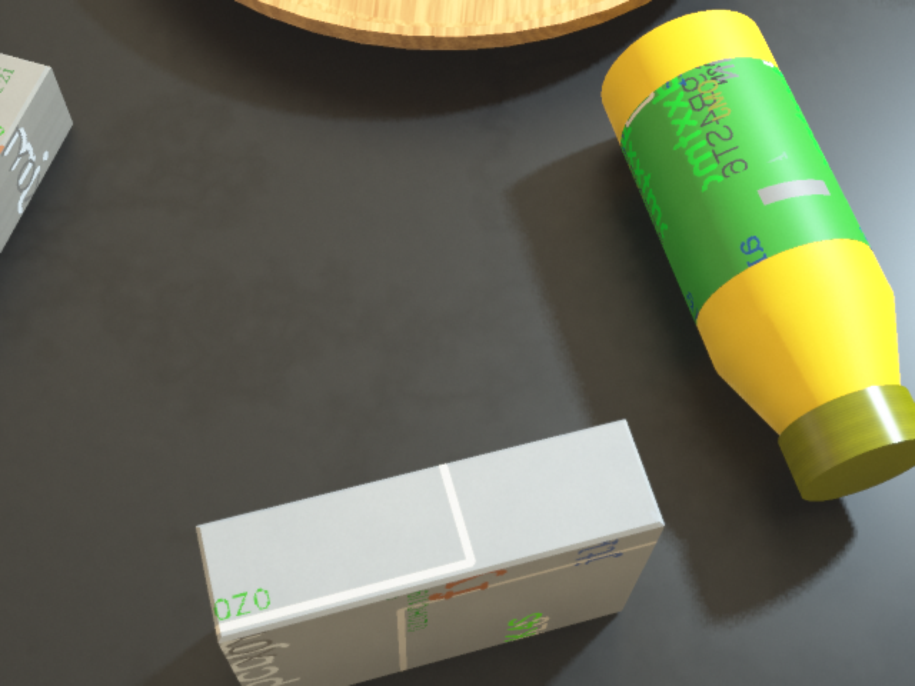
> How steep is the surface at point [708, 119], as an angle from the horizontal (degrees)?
23
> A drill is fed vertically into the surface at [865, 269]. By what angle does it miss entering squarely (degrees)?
32
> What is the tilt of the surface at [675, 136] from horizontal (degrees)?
45
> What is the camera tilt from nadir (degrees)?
28
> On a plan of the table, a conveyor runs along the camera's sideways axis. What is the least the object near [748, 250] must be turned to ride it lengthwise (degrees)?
74
